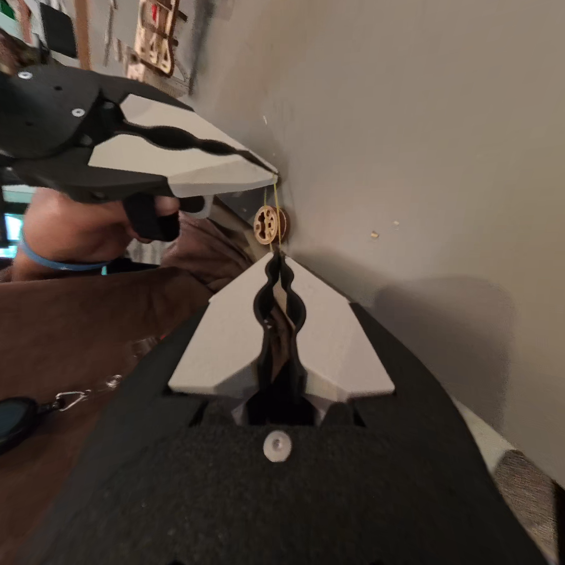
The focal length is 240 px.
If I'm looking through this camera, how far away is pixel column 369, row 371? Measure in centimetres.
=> ~6.9 cm.
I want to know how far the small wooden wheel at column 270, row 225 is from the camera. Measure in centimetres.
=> ~15.9 cm.
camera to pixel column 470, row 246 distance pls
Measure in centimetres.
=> ~8.9 cm.
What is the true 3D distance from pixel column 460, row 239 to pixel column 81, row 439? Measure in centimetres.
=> ~23.8 cm.
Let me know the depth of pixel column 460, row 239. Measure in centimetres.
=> ~9.1 cm.
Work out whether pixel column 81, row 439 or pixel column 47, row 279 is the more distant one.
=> Pixel column 47, row 279.
